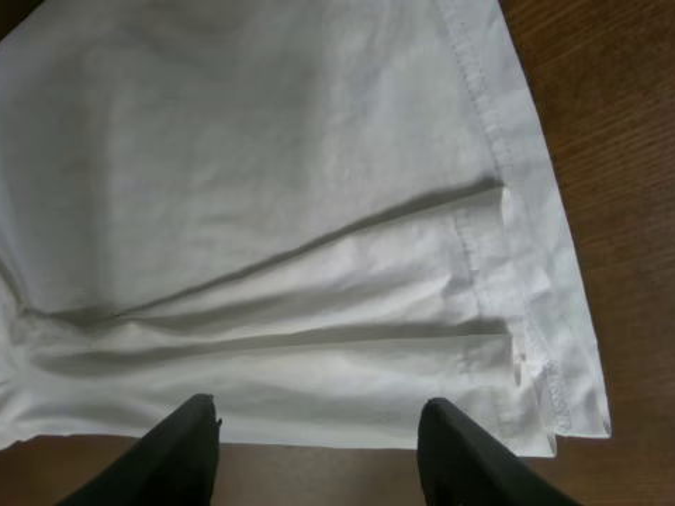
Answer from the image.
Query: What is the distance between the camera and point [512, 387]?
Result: The depth is 0.221 m.
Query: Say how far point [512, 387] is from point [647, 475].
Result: About 0.069 m apart.
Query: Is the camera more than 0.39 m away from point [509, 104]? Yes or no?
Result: no
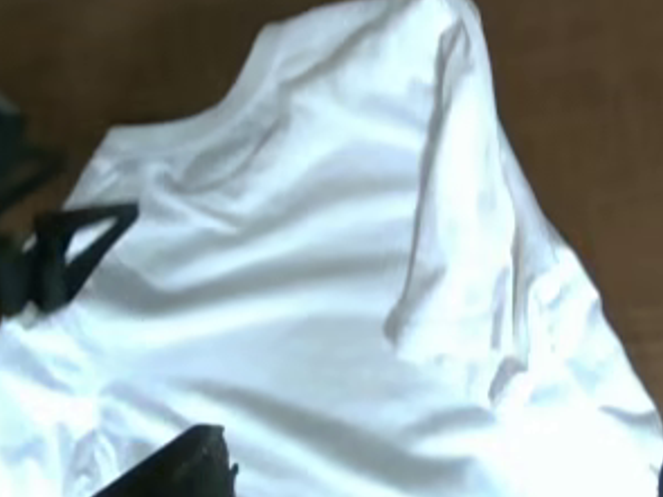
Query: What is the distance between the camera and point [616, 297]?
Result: The depth is 0.395 m.
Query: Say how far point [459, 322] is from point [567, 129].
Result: About 0.134 m apart.
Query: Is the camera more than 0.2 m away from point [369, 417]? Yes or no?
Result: yes
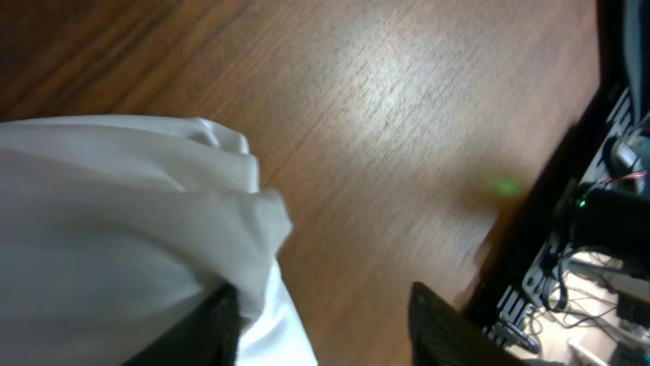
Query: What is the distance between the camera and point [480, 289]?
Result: The depth is 0.322 m.
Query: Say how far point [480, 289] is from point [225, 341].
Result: About 0.304 m apart.
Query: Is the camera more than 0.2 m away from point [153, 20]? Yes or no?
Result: no
